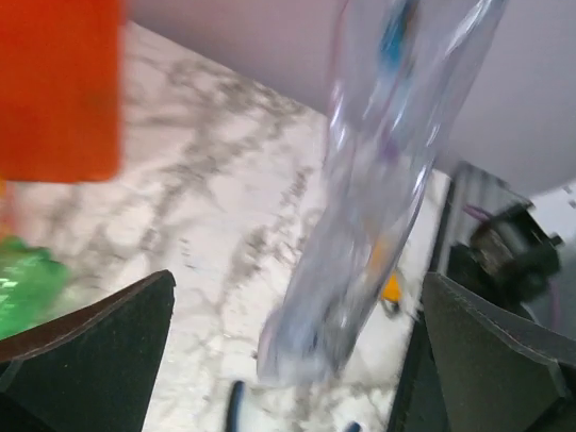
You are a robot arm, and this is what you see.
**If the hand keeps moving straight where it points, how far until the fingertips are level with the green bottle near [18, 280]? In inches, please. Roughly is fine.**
Close to 4 in.

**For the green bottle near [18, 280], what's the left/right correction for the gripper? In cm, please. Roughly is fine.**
23 cm to the left, roughly.

